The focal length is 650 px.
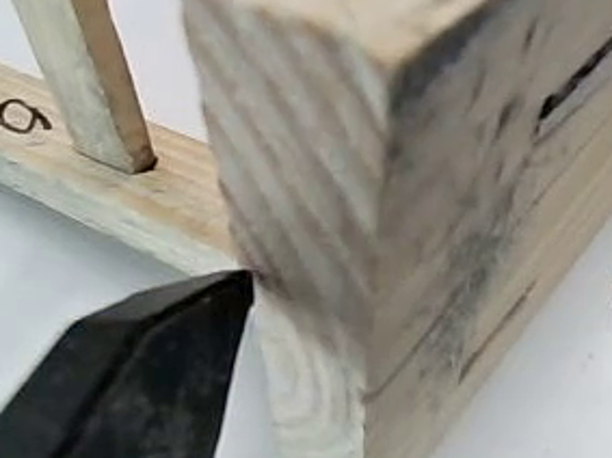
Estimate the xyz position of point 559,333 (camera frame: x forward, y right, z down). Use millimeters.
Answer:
(189, 77, 32)

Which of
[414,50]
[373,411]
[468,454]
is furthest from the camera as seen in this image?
[468,454]

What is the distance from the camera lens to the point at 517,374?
7.18 inches

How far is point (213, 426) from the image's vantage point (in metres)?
0.09

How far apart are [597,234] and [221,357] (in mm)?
164

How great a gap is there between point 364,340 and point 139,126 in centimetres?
13.4

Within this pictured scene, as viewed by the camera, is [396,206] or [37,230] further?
[37,230]

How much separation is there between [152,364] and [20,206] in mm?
191

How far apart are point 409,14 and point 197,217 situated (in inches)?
5.77

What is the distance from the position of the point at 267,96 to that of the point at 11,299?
0.17 metres

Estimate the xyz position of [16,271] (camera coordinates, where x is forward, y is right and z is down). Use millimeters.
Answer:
(226, -90, 13)

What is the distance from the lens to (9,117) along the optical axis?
23.8cm

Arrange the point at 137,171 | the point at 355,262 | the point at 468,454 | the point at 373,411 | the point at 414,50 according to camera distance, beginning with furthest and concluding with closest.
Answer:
the point at 137,171, the point at 468,454, the point at 373,411, the point at 355,262, the point at 414,50

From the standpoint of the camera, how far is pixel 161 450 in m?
0.07

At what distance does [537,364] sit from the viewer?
18.4 centimetres

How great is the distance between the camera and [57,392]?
6.7 centimetres

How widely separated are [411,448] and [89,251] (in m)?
0.13

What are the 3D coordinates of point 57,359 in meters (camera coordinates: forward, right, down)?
(0.071, -0.024, 0.013)

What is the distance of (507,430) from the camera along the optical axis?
0.17 metres

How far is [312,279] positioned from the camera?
3.63 inches

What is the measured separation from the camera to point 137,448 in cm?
7.0

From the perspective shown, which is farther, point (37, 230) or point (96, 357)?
point (37, 230)

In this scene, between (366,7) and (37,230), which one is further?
(37,230)
